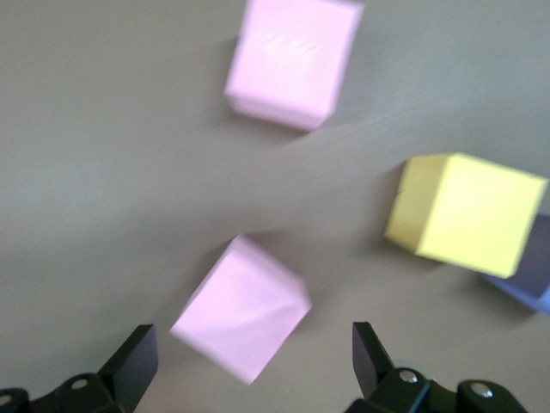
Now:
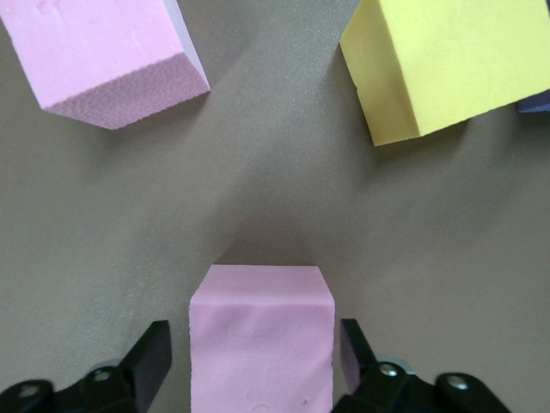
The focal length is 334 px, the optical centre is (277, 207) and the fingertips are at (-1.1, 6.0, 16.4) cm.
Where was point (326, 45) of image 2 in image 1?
[400, 154]
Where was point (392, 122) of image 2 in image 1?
[404, 231]
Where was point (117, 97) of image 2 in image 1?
[266, 106]
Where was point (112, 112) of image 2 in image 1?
[250, 108]
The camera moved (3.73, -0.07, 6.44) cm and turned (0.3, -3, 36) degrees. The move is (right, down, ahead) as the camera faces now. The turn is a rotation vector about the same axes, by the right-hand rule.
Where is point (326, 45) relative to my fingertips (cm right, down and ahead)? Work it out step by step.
In image 1: (400, 154)
Lens distortion: small
With the camera's turn undone = (400, 154) rotated by (-0.3, 3, -36) degrees = (363, 86)
Parallax in y = 86 - 45 = 41 px
Pixels from centre = 86 - 207 = -121 px
Depth = (focal length * move down - pixels from centre * move ahead) / parallax = (334 * (-0.07) - (-121) * 6.44) / 41 = (-23.38 - (-779.24)) / 41 = 755.86 / 41 = 18.4 cm
Right of the camera = (x - centre x) * depth / focal length = (326 - 277) * 18.4 / 334 = 2.7 cm
Down from the camera = (y - centre y) * depth / focal length = (45 - 207) * 18.4 / 334 = -8.9 cm
Offset = (right, down, depth) - fingertips = (2.7, -8.9, 18.4) - (-1.1, 6.0, 16.4) = (3.8, -14.9, 2.0) cm
Between the fingers? no
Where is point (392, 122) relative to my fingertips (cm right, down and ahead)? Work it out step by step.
In image 1: (404, 231)
Lens distortion: small
With the camera's turn undone = (404, 231) rotated by (-0.3, 3, -36) degrees = (413, 147)
Parallax in y = 147 - 122 = 25 px
Pixels from centre = 147 - 207 = -60 px
Depth = (focal length * move down - pixels from centre * move ahead) / parallax = (334 * (-0.07) - (-60) * 6.44) / 25 = (-23.38 - (-386.4)) / 25 = 363.02 / 25 = 14.5 cm
Right of the camera = (x - centre x) * depth / focal length = (392 - 277) * 14.5 / 334 = 5.0 cm
Down from the camera = (y - centre y) * depth / focal length = (122 - 207) * 14.5 / 334 = -3.7 cm
Offset = (right, down, depth) - fingertips = (5.0, -3.7, 14.5) - (-1.1, 6.0, 16.4) = (6.1, -9.7, -1.9) cm
Between the fingers? no
